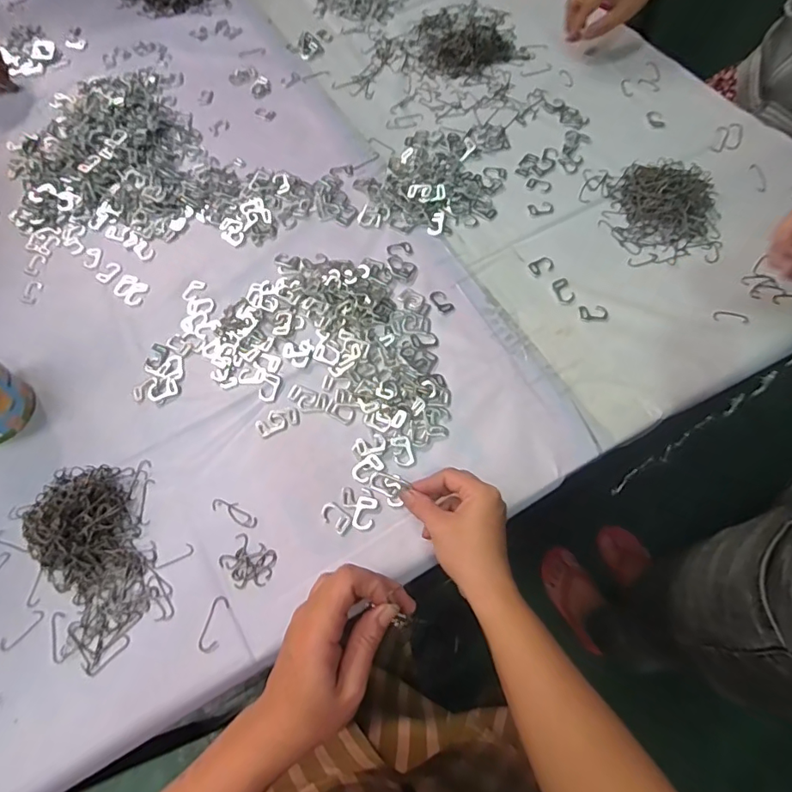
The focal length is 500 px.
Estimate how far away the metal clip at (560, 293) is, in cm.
56.5
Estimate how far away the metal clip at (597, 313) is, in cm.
55.5
